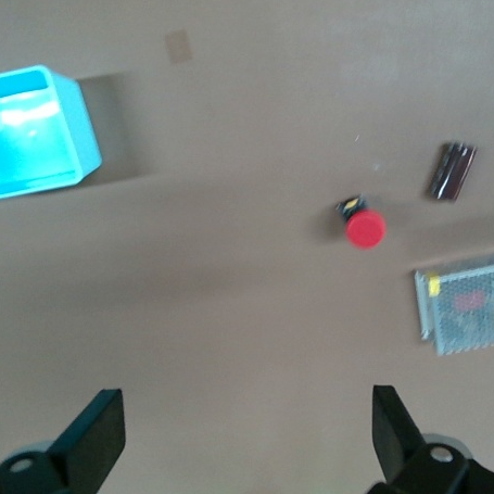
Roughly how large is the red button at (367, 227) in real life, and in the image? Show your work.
Physical span: about 3.9 cm
Opposite edges: (352, 243), (380, 215)
Span in the image = sqrt((380 - 352)^2 + (243 - 215)^2) = 40 px
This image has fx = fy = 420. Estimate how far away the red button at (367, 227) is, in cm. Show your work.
Depth = focal length * physical span / span in the image = 420 * 3.9 / 40 = 41.0 cm
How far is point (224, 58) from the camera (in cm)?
43.7
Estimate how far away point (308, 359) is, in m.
0.545
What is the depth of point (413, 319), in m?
0.528
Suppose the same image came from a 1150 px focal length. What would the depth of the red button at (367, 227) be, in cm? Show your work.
Depth = focal length * physical span / span in the image = 1150 * 3.9 / 40 = 112.1 cm
